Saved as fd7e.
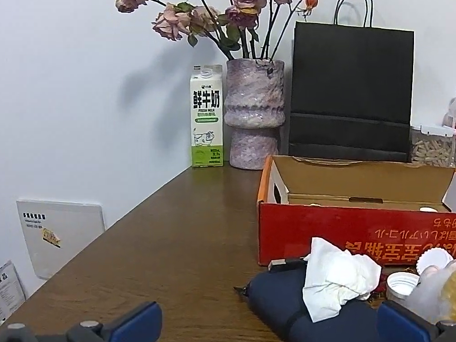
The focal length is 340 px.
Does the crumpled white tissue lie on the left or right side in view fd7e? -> right
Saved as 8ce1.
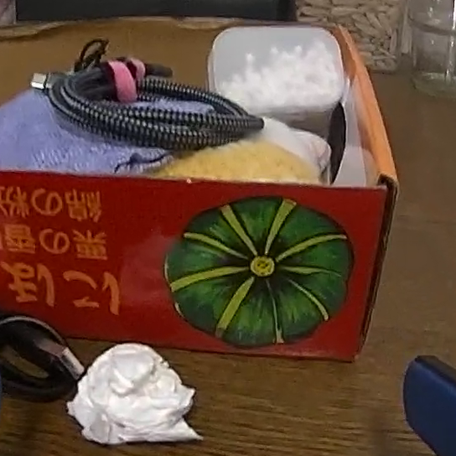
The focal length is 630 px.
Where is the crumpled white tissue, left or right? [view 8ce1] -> left
